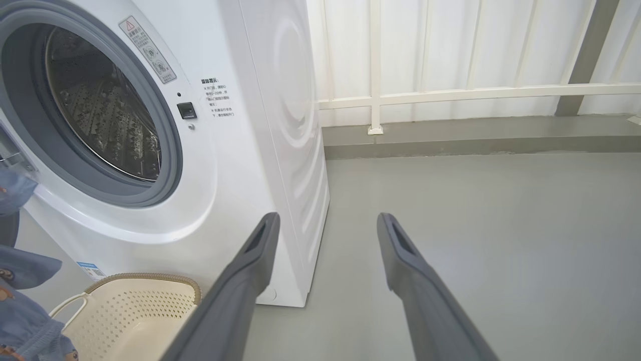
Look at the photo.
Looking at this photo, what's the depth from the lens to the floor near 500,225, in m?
That's 0.673 meters.
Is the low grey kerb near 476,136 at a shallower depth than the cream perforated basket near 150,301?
no
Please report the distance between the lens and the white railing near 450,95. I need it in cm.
Depth: 98.5 centimeters.
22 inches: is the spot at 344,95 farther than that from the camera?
yes
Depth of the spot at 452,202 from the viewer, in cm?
77.7 centimeters from the camera.
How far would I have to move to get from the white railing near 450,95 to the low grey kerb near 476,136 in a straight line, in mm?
Best guess: 198 millimeters.
